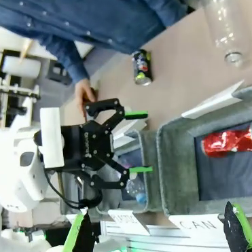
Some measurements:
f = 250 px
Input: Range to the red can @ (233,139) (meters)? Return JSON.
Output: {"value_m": 0.483}
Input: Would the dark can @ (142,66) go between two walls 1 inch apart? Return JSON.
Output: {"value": false}
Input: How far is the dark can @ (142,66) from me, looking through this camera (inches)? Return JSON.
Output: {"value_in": 29.2}
